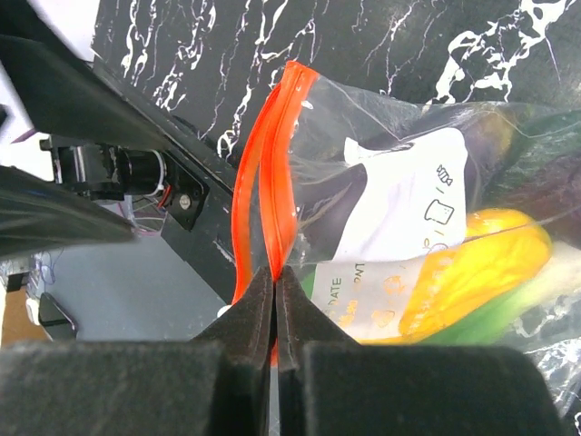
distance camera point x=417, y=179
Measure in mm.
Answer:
174 millimeters
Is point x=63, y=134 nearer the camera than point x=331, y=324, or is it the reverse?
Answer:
Point x=331, y=324
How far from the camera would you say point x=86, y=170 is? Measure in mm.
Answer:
433 millimeters
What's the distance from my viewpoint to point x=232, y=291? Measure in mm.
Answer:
476 millimeters
